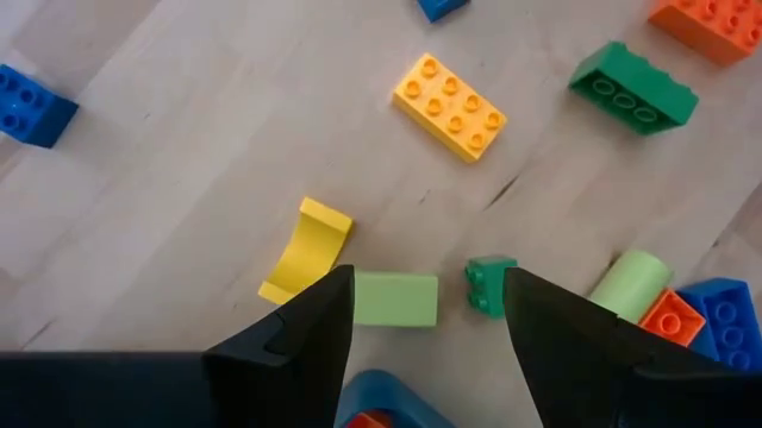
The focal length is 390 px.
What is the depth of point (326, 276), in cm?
9.8
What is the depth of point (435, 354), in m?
0.246
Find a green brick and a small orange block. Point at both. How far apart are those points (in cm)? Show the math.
Green brick: at (617, 81), depth ≈ 22.3 cm
Small orange block: at (673, 320), depth ≈ 23.5 cm
Gap in the image plane ≈ 14.9 cm
Depth gap = 23.5 − 22.3 = 1.2 cm
Straight-line distance = √(gap in the image plane² + depth gap²) = √(14.9² + 1.2²) = 14.9 cm
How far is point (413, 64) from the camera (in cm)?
24.5
